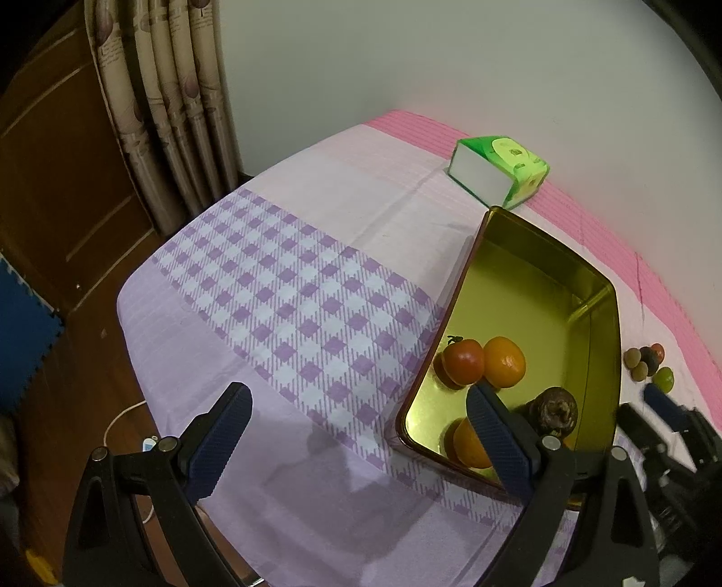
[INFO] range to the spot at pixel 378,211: 11.4 inches
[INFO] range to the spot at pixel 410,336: 8.6 inches
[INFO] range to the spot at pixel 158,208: 30.3 inches
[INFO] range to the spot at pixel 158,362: 7.3 inches
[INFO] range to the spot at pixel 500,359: 7.3 inches
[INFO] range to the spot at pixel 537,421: 6.2 inches
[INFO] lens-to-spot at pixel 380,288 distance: 9.3 inches
